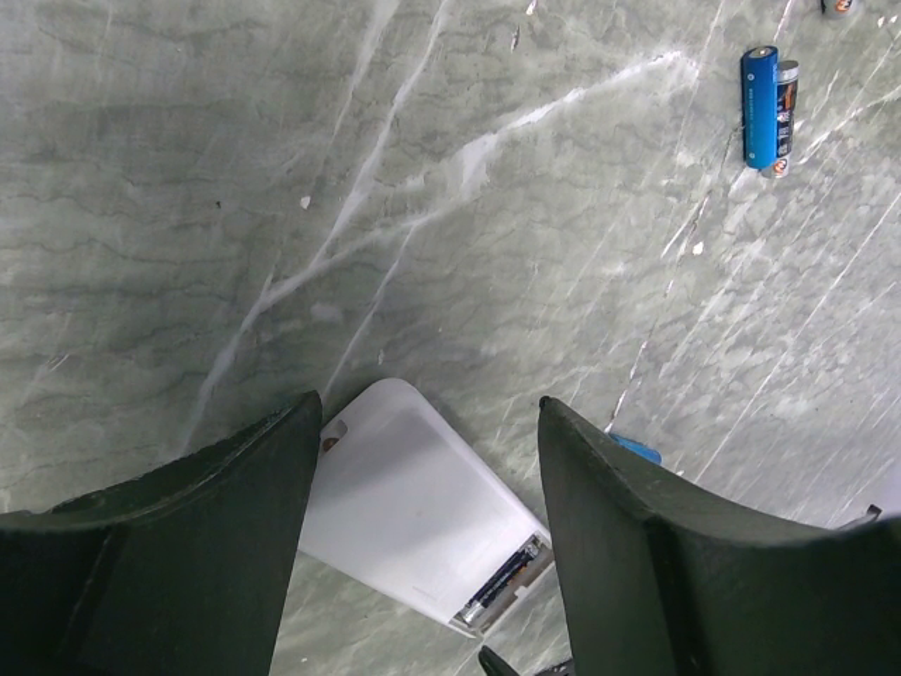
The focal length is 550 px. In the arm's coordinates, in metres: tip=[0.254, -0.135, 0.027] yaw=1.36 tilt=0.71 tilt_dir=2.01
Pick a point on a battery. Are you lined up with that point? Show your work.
Battery: at (758, 62)
Spot straight below the gripper: (405, 387)
Gap right in the picture ≈ 0.139 m
Gap up in the picture ≈ 0.084 m
Picture right, in the arm's axes = (cos(yaw), sin(yaw)) = (cos(1.36), sin(1.36)) = (0.209, 0.978)
Picture up, in the arm's axes = (-sin(yaw), cos(yaw)) = (-0.978, 0.209)
Move = gap right × picture right + gap up × picture up = 0.139 × (0.209, 0.978) + 0.084 × (-0.978, 0.209) = (-0.053, 0.153) m
Goal = tip + move = (0.254, -0.135) + (-0.053, 0.153) = (0.201, 0.018) m
Distance to move = √((-0.053)² + 0.153²) = 0.162 m
Lined up (within 0.02 m)? 0.162 ≥ 0.02, so no
